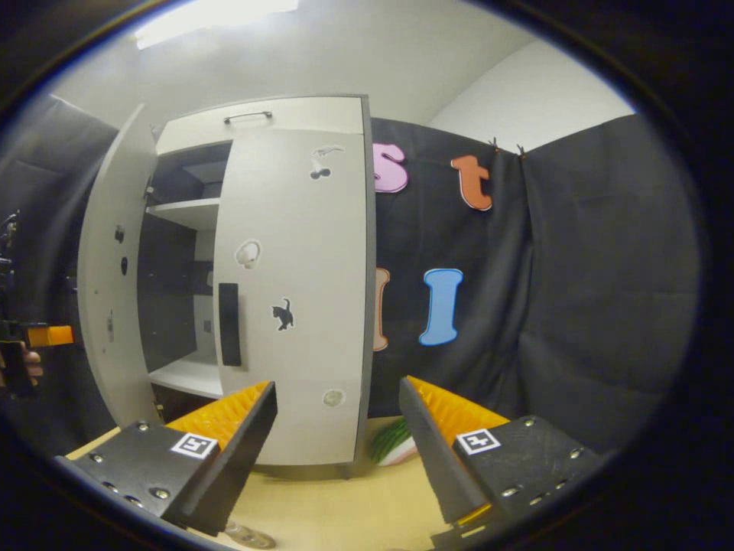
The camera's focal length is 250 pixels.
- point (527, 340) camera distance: 86 cm.
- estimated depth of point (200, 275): 63 cm.
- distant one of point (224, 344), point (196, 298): Point (196, 298).
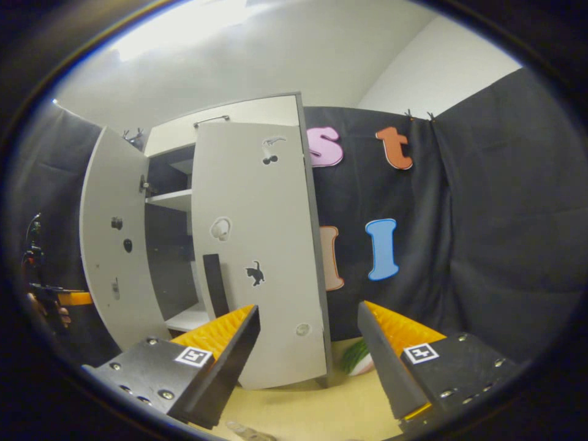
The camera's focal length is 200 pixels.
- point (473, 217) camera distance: 66 cm.
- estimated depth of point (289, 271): 42 cm.
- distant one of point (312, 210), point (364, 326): Point (312, 210).
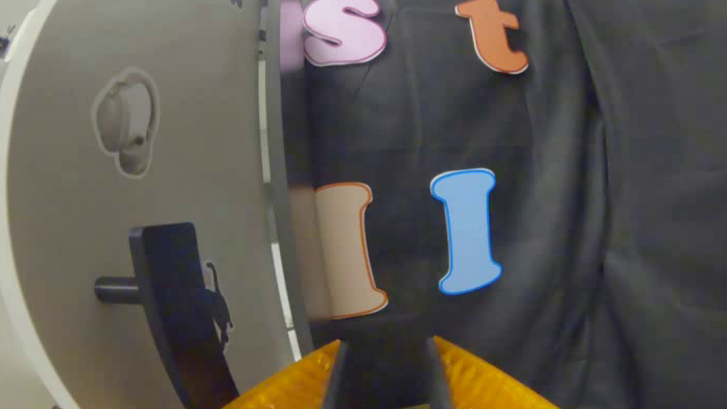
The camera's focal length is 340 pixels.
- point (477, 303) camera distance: 73 cm.
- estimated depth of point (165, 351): 9 cm.
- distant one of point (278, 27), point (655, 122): Point (655, 122).
